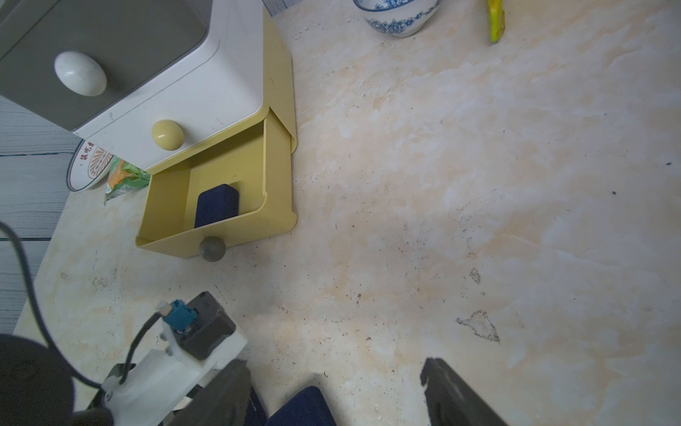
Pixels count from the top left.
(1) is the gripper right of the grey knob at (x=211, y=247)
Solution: yes
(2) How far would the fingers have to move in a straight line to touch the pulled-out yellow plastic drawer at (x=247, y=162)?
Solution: 31 cm
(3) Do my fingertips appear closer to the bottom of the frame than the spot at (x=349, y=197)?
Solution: yes
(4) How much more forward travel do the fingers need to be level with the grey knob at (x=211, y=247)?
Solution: 17 cm
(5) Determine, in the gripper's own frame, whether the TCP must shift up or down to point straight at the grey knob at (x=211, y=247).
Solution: down
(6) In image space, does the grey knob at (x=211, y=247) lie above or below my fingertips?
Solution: above
